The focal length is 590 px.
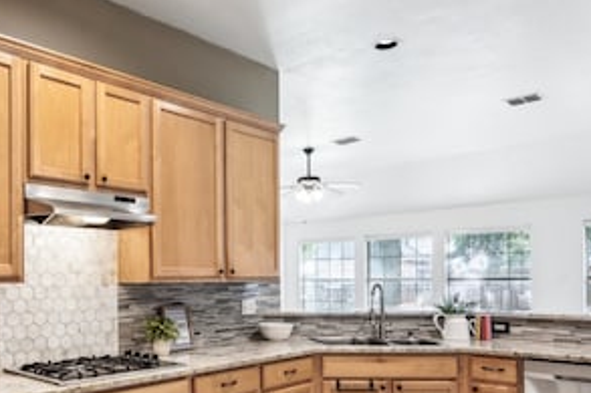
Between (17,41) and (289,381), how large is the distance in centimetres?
246

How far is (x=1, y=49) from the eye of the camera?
2.46 metres

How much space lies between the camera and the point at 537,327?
178 inches

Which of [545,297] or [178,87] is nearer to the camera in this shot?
[178,87]

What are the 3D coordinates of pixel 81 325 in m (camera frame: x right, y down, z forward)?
(-1.15, 0.69, 2.98)

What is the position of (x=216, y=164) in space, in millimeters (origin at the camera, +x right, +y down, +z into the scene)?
(-491, -189, 3627)

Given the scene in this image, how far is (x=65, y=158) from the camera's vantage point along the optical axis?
2.67m

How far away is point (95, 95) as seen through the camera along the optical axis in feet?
9.43

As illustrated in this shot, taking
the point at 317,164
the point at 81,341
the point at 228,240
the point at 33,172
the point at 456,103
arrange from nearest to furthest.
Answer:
1. the point at 33,172
2. the point at 81,341
3. the point at 228,240
4. the point at 456,103
5. the point at 317,164

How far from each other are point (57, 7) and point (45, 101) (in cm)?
63

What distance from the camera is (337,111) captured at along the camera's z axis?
5829 mm

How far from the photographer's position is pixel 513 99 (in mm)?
5925

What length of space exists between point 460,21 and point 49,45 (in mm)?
2422

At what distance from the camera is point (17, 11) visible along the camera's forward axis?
9.04ft

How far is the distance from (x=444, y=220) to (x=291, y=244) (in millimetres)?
2677

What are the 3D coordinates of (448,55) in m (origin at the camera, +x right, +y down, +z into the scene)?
(0.98, -0.93, 4.57)

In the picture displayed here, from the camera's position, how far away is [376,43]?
4229 mm

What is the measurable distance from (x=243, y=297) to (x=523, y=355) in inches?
70.1

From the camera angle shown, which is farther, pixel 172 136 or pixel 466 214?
pixel 466 214

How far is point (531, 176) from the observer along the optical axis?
8.12m

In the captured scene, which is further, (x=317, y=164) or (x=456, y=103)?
(x=317, y=164)

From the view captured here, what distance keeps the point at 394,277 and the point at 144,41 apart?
22.4ft

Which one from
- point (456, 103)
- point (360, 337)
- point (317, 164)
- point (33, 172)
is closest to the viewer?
point (33, 172)
